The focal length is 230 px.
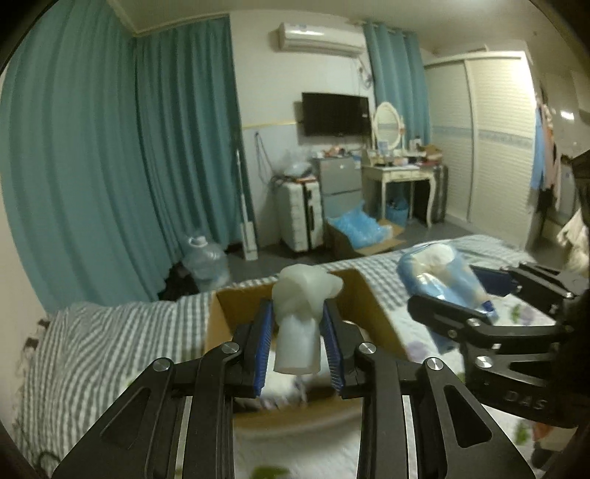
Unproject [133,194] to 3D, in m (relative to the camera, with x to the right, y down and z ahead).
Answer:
(-1.164, -0.393, 1.342)

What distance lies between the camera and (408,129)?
2069 mm

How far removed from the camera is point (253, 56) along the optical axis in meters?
1.50

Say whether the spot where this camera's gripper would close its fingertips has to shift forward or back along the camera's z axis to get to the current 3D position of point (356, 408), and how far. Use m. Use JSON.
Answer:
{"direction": "forward", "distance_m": 0.060}

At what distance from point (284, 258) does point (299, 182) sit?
66.6cm

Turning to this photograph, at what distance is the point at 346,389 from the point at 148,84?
234.1 cm

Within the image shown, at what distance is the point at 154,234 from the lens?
5.466 feet

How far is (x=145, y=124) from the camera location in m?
1.44

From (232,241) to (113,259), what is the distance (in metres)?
1.27

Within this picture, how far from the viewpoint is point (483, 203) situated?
1.76m

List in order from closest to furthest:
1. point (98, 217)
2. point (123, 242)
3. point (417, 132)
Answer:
point (98, 217) → point (123, 242) → point (417, 132)

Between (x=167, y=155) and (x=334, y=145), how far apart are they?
5.074 feet

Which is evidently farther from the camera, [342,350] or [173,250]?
[173,250]

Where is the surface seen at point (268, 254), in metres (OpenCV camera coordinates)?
(-0.216, 0.056, 2.069)

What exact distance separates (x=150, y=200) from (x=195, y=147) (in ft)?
1.99

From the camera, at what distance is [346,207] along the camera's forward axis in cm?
187.2

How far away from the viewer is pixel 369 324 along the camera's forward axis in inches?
11.93

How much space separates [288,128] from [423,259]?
202.7 centimetres

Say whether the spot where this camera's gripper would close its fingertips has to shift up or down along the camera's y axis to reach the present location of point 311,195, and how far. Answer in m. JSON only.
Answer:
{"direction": "up", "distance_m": 0.442}

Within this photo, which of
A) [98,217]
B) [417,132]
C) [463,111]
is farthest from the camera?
[417,132]

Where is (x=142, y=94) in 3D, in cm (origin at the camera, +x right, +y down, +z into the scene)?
(-130.7, -133.5, 131.2)

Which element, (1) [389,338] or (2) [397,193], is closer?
(1) [389,338]

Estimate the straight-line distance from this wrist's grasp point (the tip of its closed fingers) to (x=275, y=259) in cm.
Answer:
183.8

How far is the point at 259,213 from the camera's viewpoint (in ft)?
6.90

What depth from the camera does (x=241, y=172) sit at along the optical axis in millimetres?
1927

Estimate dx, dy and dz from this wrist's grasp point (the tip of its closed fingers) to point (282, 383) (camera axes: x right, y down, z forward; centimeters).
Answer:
(-0.9, 8.7, 4.8)

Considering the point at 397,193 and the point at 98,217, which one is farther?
the point at 397,193
